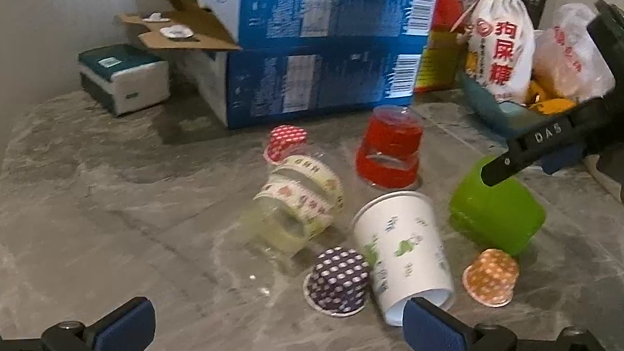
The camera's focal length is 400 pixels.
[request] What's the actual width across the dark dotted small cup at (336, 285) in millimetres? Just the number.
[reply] 44
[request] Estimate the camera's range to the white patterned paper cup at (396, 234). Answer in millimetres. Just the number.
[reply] 272
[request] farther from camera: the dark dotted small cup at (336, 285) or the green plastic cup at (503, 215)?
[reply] green plastic cup
